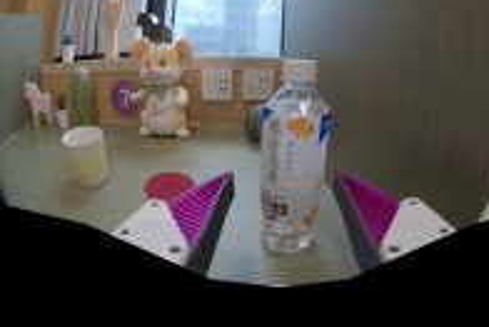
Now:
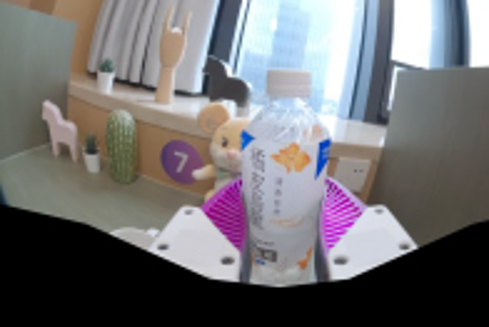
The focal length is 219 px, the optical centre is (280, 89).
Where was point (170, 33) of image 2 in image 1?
[111, 3]
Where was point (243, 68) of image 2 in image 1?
[178, 22]
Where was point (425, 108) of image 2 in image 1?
[301, 12]
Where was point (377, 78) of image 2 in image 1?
hidden
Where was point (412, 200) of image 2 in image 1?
hidden
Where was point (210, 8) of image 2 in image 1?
out of view
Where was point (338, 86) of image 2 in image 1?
[266, 29]
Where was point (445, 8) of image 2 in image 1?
out of view
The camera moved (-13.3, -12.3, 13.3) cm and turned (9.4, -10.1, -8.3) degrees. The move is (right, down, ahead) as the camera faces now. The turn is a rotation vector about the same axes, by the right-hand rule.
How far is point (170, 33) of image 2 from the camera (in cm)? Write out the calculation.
In image 1: (111, 3)
Lens distortion: too large to triangulate
Estimated depth ≈ 56.2 cm
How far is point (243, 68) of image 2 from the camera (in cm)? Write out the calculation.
In image 1: (178, 22)
Lens distortion: too large to triangulate
Estimated depth ≈ 112.2 cm
